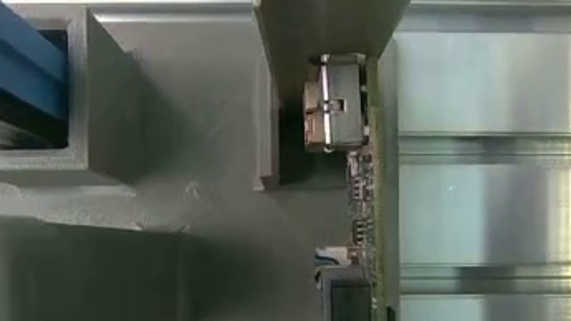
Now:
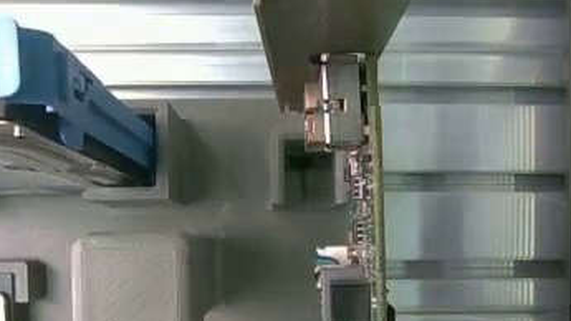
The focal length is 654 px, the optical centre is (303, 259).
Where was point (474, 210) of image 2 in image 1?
[557, 193]
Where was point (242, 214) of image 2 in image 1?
[217, 197]
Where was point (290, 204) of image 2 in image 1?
[287, 180]
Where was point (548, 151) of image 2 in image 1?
out of view
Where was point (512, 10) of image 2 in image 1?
out of view
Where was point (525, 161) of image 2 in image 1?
out of view
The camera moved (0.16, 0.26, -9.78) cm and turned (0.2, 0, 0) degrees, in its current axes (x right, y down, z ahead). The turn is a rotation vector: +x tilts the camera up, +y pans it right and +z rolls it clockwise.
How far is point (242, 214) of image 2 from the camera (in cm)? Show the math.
Match in image 1: (217, 197)
Lens distortion: small
With the camera's turn undone = (217, 197) rotated by (-0.2, 0, 0) degrees = (217, 199)
Disparity in x = 217 − 242 = -25 px
Pixels from centre = 217 − 303 = -86 px
Depth = (focal length × move right − pixels from centre × move ahead) / disparity = (654 × 0.16 − (-86) × (-9.78)) / (-25) = (104.64 − 841.08) / (-25) = -736.44 / (-25) = 29.5 cm
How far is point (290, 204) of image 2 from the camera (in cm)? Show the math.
Match in image 1: (287, 180)
Lens distortion: small
With the camera's turn undone = (287, 180) rotated by (-0.2, 0, 0) degrees = (287, 182)
Disparity in y = 182 − 204 = -22 px
Pixels from centre = 182 − 259 = -77 px
Depth = (focal length × move down − pixels from centre × move ahead) / disparity = (654 × 0.26 − (-77) × (-9.78)) / (-22) = (170.04 − 753.06) / (-22) = -583.02 / (-22) = 26.5 cm
